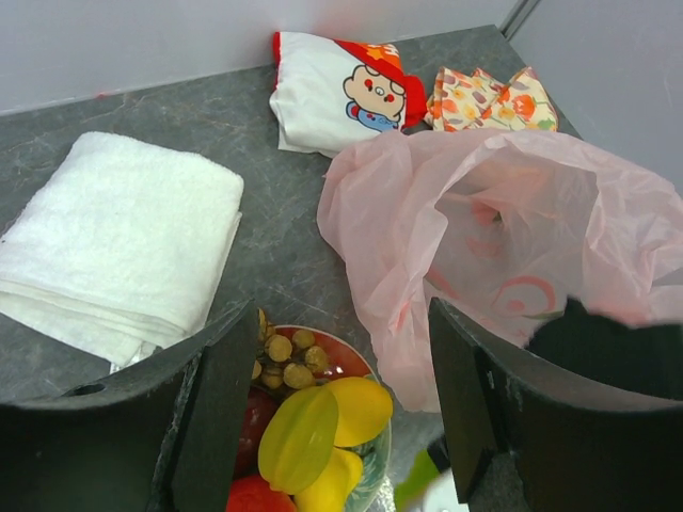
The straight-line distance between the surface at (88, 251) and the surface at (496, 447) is 0.44 m.
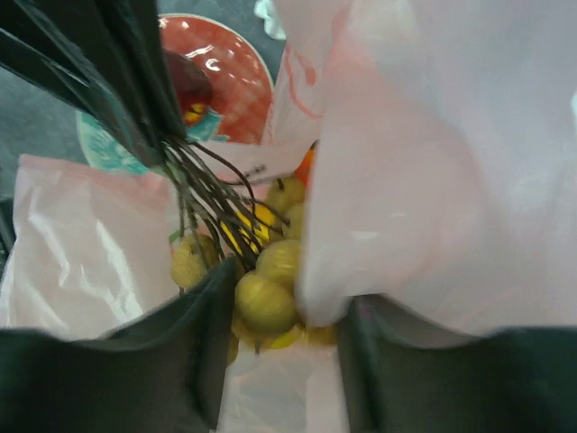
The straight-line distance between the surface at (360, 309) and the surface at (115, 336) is 0.06 m.
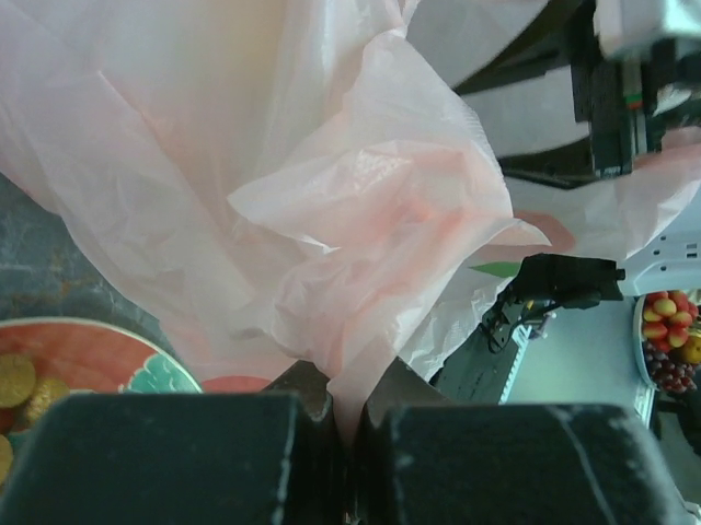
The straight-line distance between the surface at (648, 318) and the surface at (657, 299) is 0.04 m.
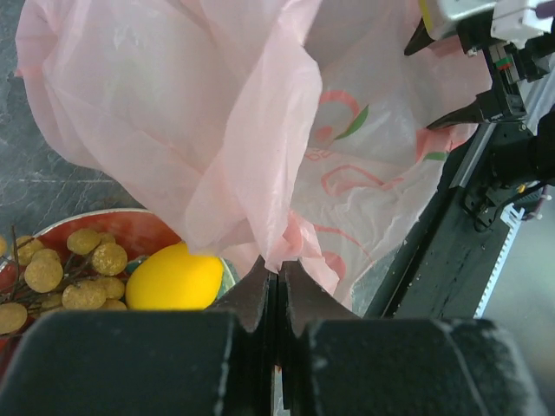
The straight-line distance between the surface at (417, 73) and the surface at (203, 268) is 0.28 m.
